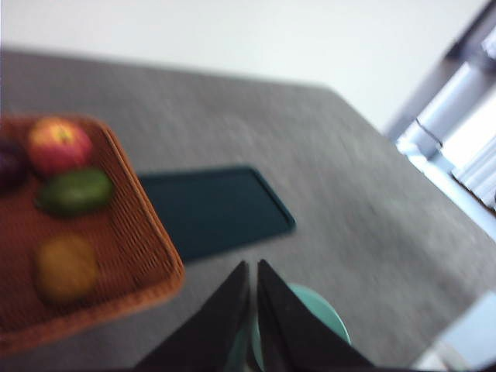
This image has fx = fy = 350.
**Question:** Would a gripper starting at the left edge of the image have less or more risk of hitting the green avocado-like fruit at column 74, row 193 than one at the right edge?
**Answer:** More

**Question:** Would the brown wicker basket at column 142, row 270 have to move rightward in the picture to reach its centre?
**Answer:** Yes

